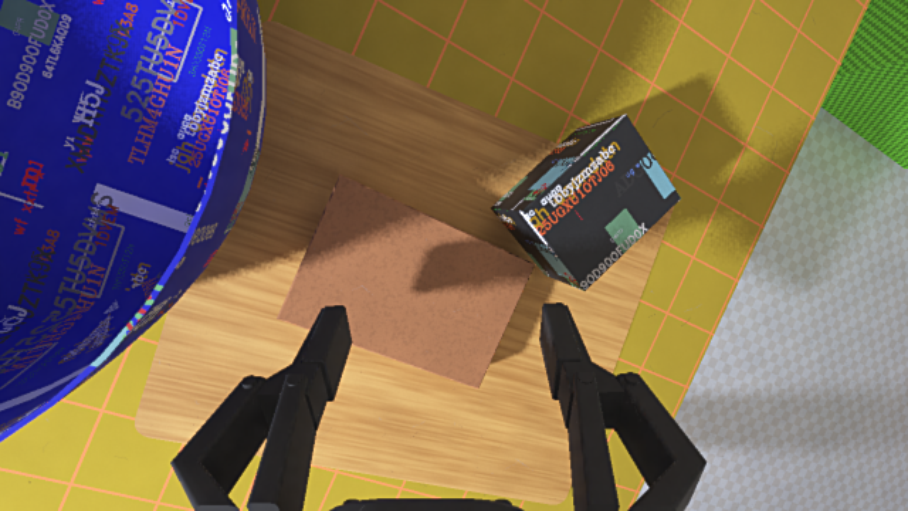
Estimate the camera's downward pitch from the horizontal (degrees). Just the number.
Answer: 74
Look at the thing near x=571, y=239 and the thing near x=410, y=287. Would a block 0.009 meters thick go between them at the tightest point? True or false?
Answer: False.
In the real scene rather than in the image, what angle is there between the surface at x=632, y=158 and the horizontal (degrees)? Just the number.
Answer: 0
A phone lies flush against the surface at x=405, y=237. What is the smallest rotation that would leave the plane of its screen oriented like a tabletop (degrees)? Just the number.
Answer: 0
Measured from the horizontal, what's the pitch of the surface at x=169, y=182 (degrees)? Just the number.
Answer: 0
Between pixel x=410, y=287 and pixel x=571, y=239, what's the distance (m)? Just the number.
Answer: 0.084
